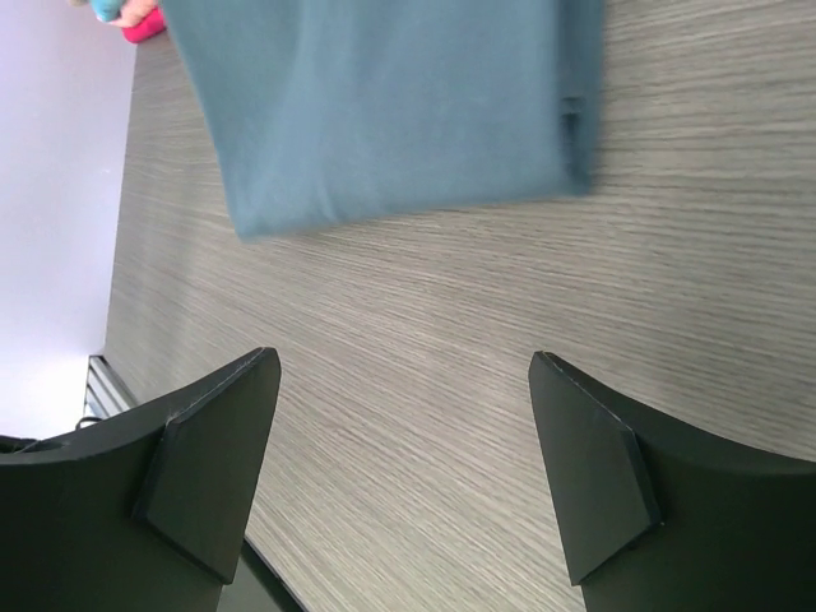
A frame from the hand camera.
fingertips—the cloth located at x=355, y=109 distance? Approximately 18.6 centimetres.
